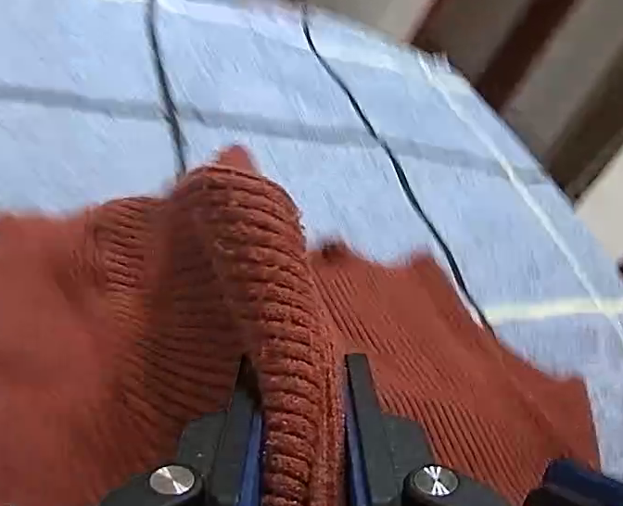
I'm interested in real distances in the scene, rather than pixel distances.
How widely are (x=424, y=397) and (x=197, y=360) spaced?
13.6 cm

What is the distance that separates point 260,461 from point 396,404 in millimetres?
150

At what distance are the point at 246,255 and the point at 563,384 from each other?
238 millimetres

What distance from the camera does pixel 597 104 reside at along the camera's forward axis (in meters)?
2.64

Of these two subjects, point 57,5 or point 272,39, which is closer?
point 57,5

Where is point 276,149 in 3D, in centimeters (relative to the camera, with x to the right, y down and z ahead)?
(-2.2, -6.5, 35.8)

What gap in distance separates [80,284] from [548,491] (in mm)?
199

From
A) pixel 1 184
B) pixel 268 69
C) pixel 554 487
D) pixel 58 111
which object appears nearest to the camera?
pixel 554 487

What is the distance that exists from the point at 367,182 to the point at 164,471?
31.6cm

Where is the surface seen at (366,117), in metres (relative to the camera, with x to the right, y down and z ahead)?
(0.044, -0.108, 0.447)

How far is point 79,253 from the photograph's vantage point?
209 millimetres

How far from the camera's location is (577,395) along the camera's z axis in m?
0.28

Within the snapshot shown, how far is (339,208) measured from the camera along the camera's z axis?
0.35 m

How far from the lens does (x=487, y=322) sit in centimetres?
33.3

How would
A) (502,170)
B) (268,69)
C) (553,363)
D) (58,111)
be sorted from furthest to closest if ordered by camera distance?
(502,170)
(268,69)
(553,363)
(58,111)

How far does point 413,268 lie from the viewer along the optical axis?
0.32m

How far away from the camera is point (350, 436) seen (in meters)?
0.10

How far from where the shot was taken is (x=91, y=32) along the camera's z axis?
35.5 cm

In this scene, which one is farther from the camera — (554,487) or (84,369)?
(554,487)

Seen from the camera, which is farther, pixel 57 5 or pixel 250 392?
pixel 57 5

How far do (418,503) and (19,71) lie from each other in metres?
0.32

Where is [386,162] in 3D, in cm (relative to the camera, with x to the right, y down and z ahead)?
(5.4, -6.5, 41.0)

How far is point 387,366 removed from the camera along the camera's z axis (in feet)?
0.83
